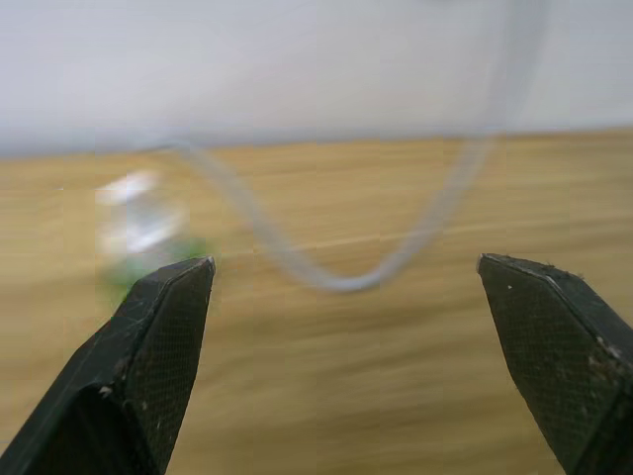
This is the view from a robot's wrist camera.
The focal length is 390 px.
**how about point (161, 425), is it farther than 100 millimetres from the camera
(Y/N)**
N

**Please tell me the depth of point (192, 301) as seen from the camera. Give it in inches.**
approx. 3.3 inches

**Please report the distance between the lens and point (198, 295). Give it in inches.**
approx. 3.5 inches

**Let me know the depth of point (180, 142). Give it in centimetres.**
approx. 31.6 centimetres

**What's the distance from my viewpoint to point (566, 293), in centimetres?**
approx. 7.1 centimetres

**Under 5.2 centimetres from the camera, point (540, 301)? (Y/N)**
N

